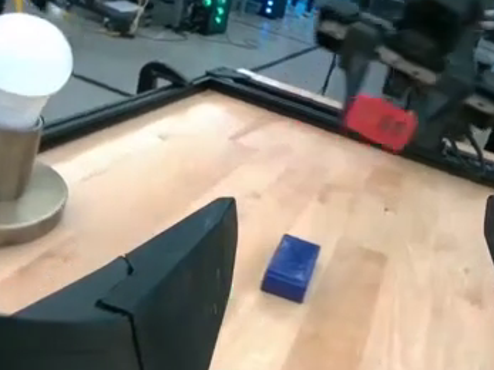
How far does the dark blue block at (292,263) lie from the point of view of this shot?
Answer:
36.9 cm
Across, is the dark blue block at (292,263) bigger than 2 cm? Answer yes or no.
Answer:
Yes
